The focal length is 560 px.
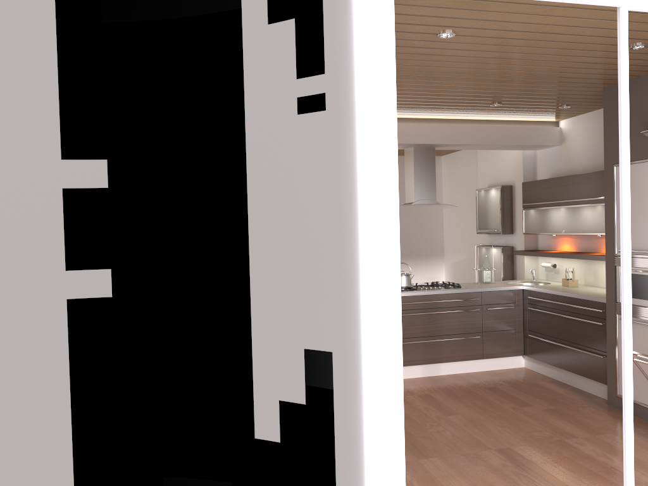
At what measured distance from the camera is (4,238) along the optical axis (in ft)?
5.81

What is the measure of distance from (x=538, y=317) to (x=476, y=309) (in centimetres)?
63

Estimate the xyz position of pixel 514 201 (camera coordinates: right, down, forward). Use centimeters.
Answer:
(233, -51, 685)

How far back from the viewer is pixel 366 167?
2.06 m

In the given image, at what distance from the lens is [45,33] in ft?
5.87

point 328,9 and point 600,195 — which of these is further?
point 600,195

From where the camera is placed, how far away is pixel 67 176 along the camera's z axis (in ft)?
5.95

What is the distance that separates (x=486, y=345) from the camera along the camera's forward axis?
595cm

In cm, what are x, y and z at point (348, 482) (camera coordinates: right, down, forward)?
(9, 88, 206)

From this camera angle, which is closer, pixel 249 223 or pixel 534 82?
pixel 249 223

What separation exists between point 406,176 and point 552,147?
1743 millimetres

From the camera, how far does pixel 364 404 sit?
6.79 ft

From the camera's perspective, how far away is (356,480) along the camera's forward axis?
2069 mm

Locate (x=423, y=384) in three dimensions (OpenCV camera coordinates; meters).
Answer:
(0.99, 1.41, 5.60)

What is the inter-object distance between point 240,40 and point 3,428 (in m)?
1.49

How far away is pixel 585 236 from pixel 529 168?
47.0 inches

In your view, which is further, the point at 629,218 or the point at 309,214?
the point at 629,218

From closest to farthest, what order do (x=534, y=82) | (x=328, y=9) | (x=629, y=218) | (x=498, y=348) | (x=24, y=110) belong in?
(x=24, y=110) → (x=328, y=9) → (x=629, y=218) → (x=534, y=82) → (x=498, y=348)

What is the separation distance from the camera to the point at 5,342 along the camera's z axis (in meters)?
1.78

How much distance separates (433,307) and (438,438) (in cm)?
184

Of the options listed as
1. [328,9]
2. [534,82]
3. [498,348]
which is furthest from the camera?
[498,348]

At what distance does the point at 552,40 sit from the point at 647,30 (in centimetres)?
52

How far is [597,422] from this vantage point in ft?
14.5
